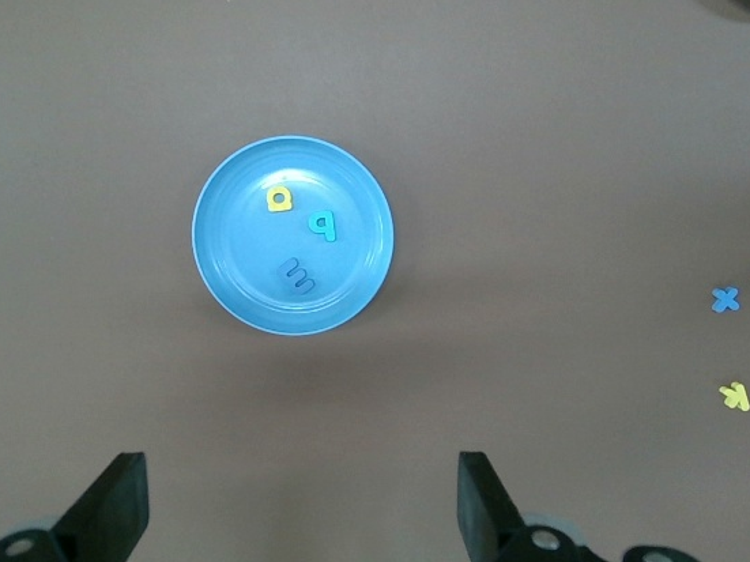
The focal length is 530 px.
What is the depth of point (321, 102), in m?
0.519
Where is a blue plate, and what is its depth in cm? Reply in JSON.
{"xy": [293, 227], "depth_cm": 53.6}
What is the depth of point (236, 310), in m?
0.533
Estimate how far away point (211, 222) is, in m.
0.525
